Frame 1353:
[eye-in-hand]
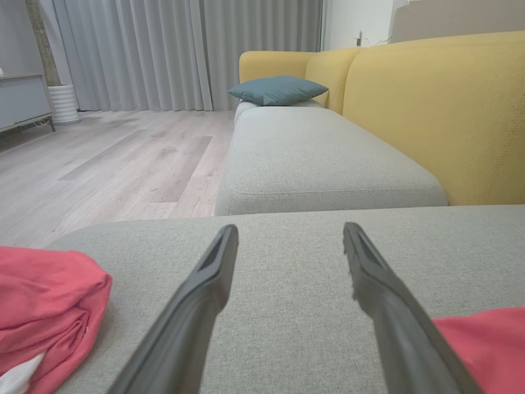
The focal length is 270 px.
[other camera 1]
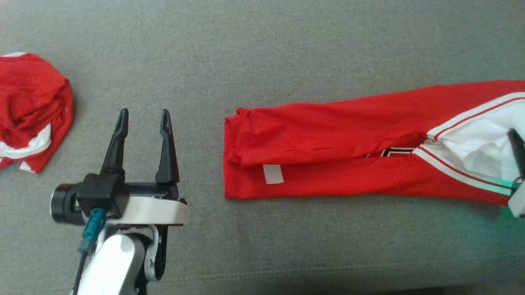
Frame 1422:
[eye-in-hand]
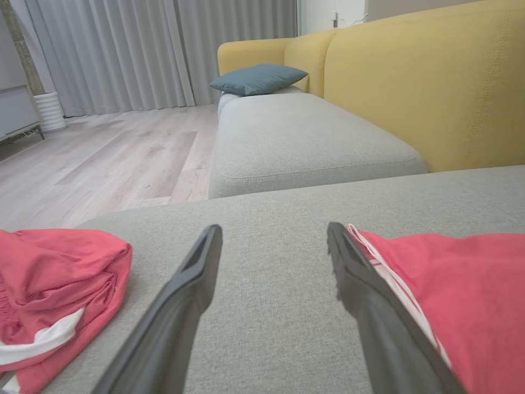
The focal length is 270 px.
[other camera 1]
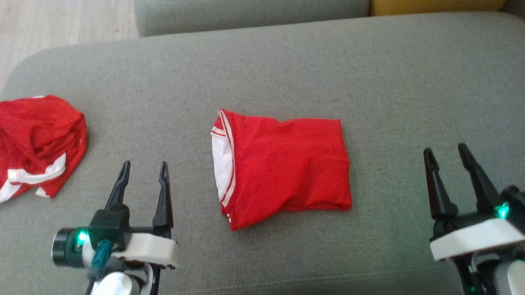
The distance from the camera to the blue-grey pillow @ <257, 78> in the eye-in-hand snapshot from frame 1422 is 1.64 metres.
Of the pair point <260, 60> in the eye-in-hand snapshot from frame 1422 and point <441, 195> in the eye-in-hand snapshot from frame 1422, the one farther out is point <260, 60> in the eye-in-hand snapshot from frame 1422.
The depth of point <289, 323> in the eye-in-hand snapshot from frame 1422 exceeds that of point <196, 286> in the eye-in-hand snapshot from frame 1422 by 0.15 metres.
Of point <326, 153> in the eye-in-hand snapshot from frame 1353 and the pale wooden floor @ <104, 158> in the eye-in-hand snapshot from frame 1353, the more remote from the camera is the pale wooden floor @ <104, 158> in the eye-in-hand snapshot from frame 1353.
